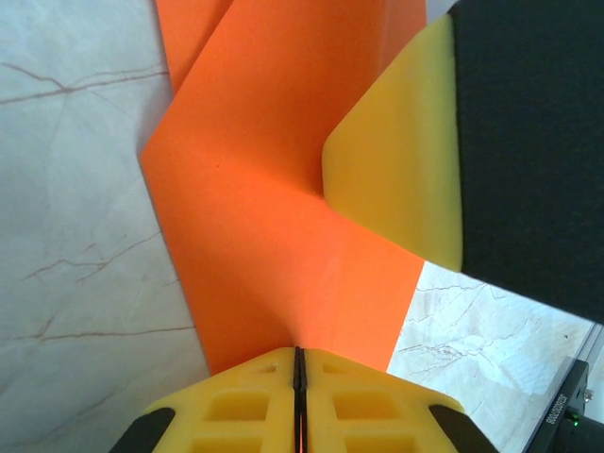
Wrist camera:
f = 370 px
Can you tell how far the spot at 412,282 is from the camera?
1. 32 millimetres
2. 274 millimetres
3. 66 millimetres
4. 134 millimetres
4.
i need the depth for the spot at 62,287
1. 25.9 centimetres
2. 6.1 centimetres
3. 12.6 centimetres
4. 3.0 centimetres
2.
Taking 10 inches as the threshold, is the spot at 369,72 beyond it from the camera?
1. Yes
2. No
2.
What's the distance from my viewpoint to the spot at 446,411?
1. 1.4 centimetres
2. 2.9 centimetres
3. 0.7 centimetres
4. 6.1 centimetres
4.
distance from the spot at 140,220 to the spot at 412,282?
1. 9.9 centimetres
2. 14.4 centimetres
1.
